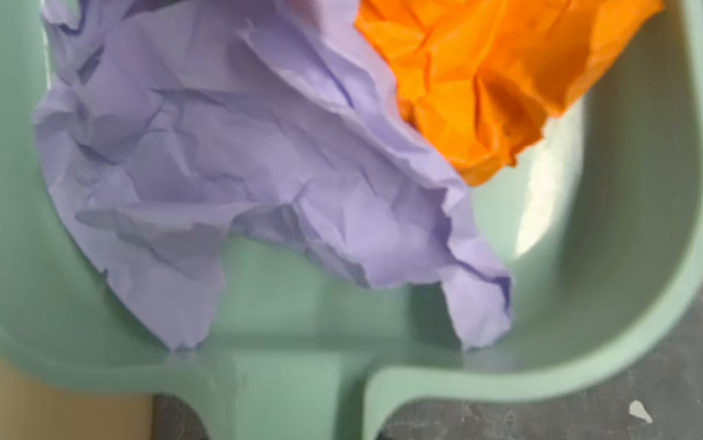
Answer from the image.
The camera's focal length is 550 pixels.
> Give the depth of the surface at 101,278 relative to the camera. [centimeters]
12.4
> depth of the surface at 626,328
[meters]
0.092
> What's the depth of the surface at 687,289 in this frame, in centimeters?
9.1
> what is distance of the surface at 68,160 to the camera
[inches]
4.8
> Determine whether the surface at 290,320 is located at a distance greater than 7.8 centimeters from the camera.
yep
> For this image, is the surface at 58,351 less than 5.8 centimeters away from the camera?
nope
